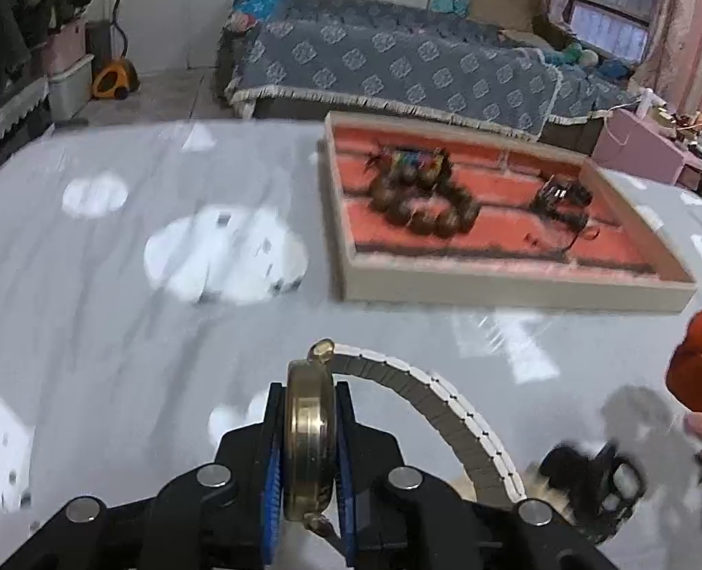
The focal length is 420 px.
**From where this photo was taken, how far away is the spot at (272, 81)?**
135.3 centimetres

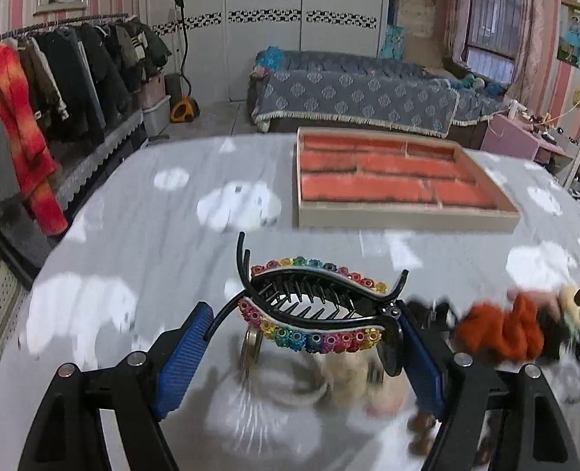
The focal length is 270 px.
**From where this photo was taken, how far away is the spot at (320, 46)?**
279.0 centimetres

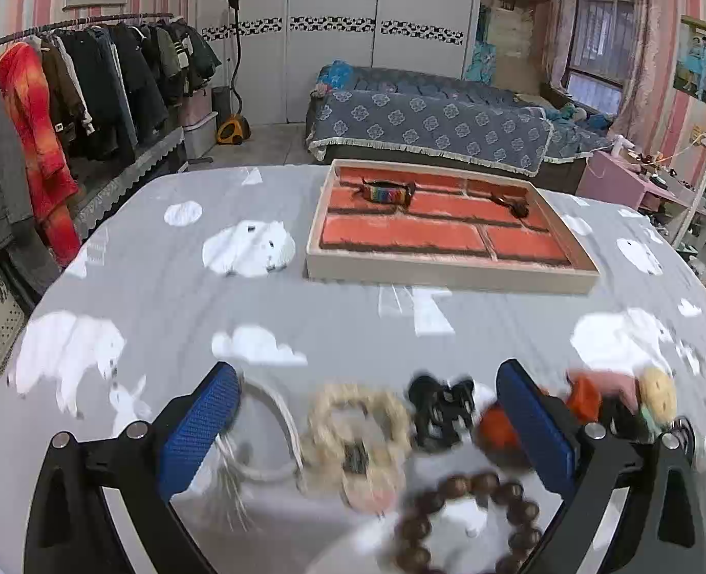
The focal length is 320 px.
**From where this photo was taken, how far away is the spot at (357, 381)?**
23.4 centimetres

